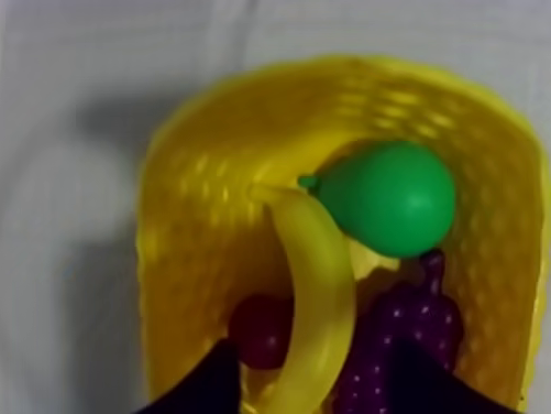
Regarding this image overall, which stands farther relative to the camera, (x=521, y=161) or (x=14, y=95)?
(x=14, y=95)

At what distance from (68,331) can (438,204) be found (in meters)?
0.31

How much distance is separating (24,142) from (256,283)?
23.5cm

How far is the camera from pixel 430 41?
0.883ft

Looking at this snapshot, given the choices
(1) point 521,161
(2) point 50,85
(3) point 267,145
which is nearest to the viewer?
(1) point 521,161

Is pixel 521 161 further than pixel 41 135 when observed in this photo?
No

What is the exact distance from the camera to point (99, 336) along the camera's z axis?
32.3cm

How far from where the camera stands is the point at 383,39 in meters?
0.28

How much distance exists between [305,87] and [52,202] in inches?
9.40

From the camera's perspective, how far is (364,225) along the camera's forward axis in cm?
23.2

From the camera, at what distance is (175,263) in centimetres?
21.8

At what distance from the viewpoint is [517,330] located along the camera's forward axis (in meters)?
0.18

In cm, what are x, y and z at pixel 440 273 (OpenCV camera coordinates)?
(10.1, 4.1, 24.5)

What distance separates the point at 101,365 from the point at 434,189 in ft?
0.97

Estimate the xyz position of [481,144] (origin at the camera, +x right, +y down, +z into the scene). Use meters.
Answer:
(0.105, -0.032, 0.198)

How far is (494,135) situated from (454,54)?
4.34 inches

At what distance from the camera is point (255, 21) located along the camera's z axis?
11.38 inches

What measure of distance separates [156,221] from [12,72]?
0.807 feet

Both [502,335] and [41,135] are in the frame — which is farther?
[41,135]

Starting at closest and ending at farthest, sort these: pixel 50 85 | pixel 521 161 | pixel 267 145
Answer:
pixel 521 161, pixel 267 145, pixel 50 85

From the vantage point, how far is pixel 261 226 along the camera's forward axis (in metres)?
0.27

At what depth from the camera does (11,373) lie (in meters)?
0.34

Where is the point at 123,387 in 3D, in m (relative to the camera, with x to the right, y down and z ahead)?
(-0.131, 0.152, 0.324)
